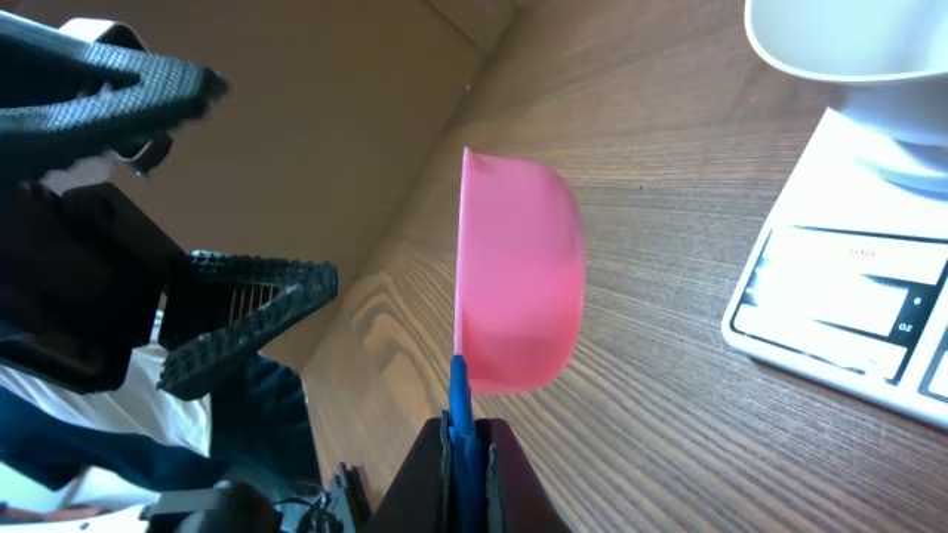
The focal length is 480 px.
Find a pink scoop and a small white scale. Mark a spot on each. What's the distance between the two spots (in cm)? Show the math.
Pink scoop: pixel (522, 242), depth ≈ 11.2 cm
Small white scale: pixel (837, 308), depth ≈ 19.0 cm
Offset across the image ≈ 13.7 cm
Depth offset = 19.0 - 11.2 = 7.8 cm
Total distance = √(offset across the image² + depth offset²) = √(13.7² + 7.8²) = 15.8 cm
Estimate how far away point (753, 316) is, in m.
0.218
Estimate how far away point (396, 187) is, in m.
0.851
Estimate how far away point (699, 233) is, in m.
0.290
